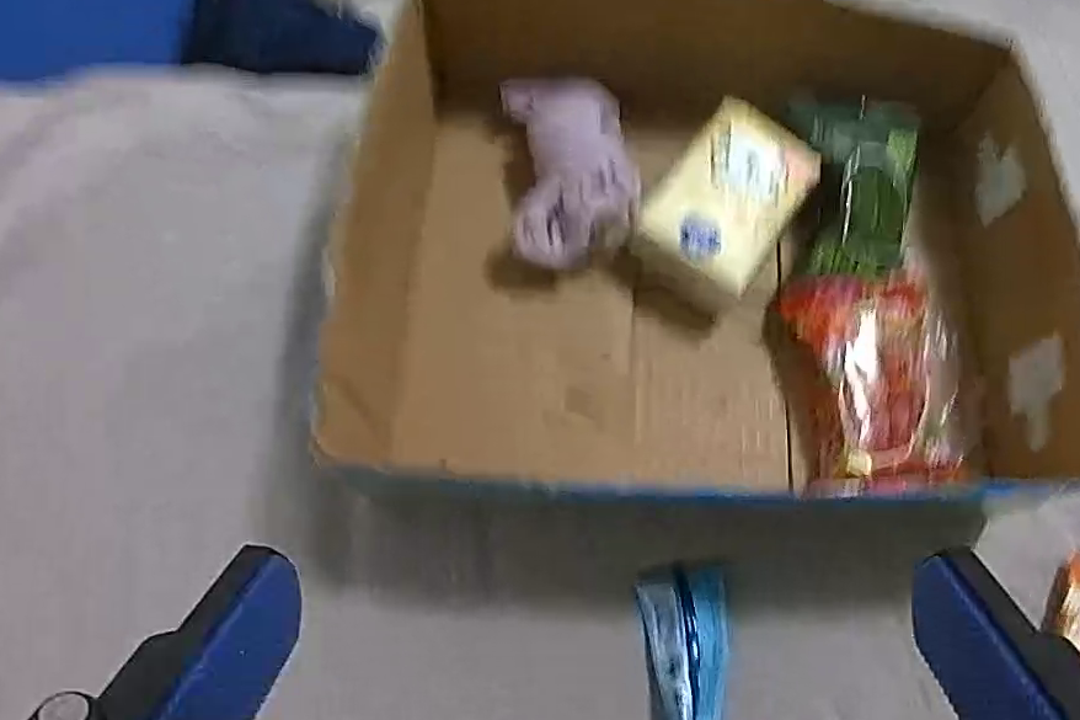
**After a left-right mirror of this image, would the yellow tissue pack sit in the right or left half?
a. right
b. left**
b

**Would the horizontal pixel coordinate of the centre be smaller than that of the yellow tissue pack?
a. yes
b. no**
a

**If the camera pans right, will the red snack bag near (877, 378) drift toward the middle of the frame?
a. no
b. yes**
b

**Suppose the green snack bag near (859, 184) gets nudged to the left in the picture; would it end up more centred?
a. no
b. yes**
b

**Moving sideways at a steady speed, the open cardboard box near (359, 281) would exit the picture slowest by heading which way, right or left?
a. left
b. right**
b

